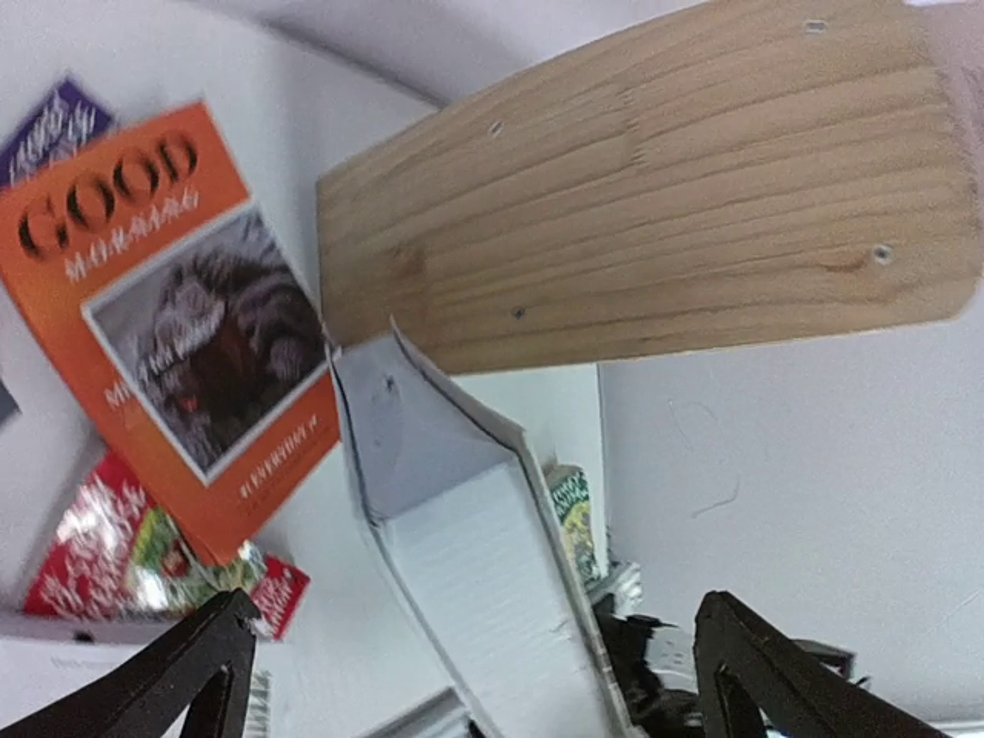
left-right and up-down from the gripper's centerline to the purple-covered book (inches; positive means right and down): -11.1, -5.0
tool tip to the purple-covered book along axis (inches): 9.5
